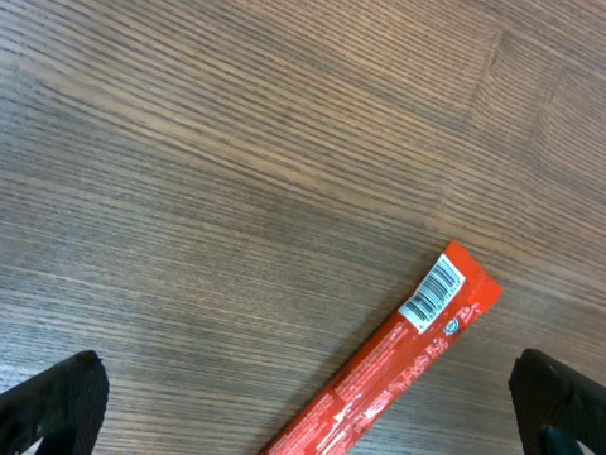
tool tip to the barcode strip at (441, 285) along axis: 7.8cm
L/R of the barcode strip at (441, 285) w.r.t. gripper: Right
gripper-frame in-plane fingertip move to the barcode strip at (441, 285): 5.7cm right / 2.8cm down
